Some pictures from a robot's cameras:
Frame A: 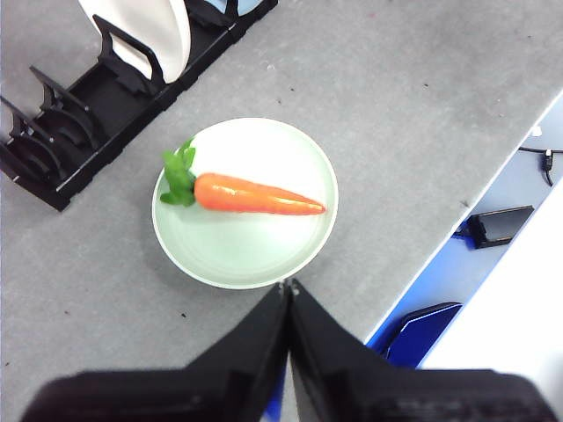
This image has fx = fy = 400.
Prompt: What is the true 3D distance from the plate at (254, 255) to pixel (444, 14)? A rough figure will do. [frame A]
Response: 416 mm

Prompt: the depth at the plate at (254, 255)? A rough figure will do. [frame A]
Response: 424 mm

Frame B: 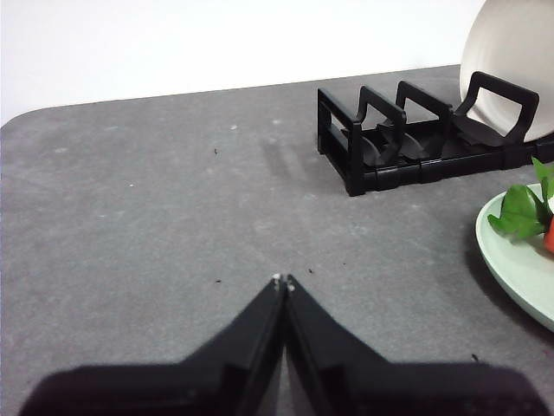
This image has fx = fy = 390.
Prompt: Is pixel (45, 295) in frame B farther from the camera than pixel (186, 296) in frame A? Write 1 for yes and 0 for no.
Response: 0

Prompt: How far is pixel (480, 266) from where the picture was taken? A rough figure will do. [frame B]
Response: 304 mm

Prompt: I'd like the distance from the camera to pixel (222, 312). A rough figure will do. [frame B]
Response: 280 mm

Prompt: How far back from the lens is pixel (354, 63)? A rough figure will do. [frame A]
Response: 521 mm

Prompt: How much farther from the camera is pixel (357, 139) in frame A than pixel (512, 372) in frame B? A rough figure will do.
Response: 420 mm

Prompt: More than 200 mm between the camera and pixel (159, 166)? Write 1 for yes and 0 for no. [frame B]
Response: 1

